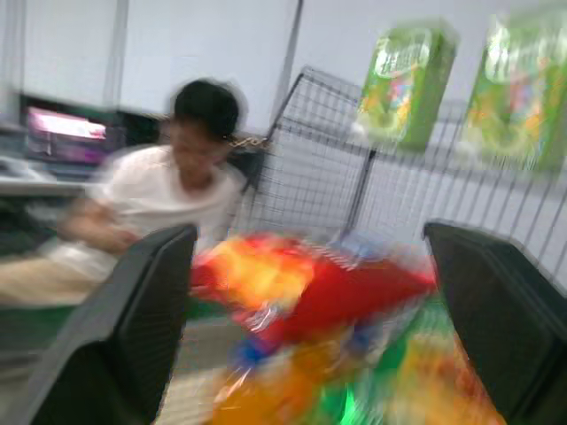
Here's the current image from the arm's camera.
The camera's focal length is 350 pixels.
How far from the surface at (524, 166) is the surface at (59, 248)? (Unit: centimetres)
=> Roughly 102 centimetres.
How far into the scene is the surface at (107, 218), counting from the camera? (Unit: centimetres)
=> That's 91 centimetres.
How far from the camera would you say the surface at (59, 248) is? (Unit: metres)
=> Looks like 0.91 metres.
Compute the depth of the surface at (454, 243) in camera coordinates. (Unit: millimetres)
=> About 88 millimetres.
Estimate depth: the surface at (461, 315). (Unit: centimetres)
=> Looks like 8 centimetres.
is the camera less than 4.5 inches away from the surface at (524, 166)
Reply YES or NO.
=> NO.
